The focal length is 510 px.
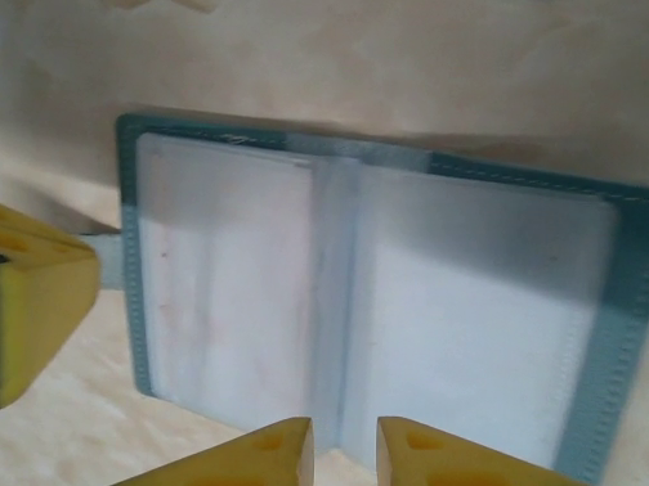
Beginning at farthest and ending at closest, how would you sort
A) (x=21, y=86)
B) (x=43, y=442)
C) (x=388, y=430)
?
1. (x=43, y=442)
2. (x=21, y=86)
3. (x=388, y=430)

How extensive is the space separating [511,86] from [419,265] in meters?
0.053

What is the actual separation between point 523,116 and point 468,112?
0.045 ft

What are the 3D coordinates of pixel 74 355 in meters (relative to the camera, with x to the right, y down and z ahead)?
(-0.101, 0.046, 0.207)

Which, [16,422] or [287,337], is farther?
[16,422]

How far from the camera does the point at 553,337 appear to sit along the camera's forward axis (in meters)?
0.137

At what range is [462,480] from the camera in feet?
0.227

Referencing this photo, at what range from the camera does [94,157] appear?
0.174 metres

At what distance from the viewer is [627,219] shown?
122 millimetres

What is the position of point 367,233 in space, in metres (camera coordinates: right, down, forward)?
(0.013, -0.003, 0.146)

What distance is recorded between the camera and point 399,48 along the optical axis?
0.425 ft

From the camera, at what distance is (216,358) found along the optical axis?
0.171 meters

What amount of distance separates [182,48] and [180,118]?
0.067 feet

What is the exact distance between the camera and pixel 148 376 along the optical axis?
0.193 meters

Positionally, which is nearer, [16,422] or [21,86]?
[21,86]

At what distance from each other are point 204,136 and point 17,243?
0.195 ft

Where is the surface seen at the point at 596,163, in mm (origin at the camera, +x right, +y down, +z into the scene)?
(67, -19, 122)

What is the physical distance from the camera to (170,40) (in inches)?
5.96

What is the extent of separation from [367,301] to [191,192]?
6.3 cm

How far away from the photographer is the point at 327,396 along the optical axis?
0.165 m

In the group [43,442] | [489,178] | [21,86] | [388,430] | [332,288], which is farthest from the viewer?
[43,442]

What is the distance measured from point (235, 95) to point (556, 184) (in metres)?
0.092

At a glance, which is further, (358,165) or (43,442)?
(43,442)
